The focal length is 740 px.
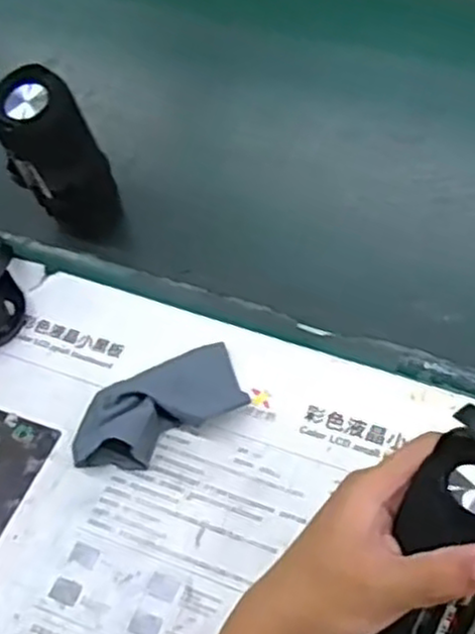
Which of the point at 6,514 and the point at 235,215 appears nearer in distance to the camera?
the point at 6,514

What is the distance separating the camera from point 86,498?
1.744ft

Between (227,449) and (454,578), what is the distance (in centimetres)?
23.1

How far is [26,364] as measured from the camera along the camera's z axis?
600 millimetres

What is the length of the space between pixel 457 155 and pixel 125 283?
40.9 cm

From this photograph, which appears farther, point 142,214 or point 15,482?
point 142,214

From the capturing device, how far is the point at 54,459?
0.551 metres

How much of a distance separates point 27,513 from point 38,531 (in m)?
0.017

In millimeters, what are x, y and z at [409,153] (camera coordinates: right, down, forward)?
(185, -174, 784)

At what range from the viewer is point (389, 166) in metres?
0.773

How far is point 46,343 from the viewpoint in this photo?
0.610 metres

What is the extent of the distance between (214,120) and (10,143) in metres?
0.285

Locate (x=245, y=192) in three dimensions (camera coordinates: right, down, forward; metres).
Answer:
(0.010, -0.124, 0.746)

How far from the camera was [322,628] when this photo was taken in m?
0.367

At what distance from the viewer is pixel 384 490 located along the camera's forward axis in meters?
0.381

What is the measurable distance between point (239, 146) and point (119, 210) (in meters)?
0.175

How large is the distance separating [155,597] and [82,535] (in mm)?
70

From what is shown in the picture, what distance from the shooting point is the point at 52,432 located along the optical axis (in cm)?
56.6

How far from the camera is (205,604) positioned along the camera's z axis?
486 mm

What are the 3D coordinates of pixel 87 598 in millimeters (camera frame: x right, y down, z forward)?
(-97, 185, 494)

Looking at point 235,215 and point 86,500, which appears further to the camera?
point 235,215
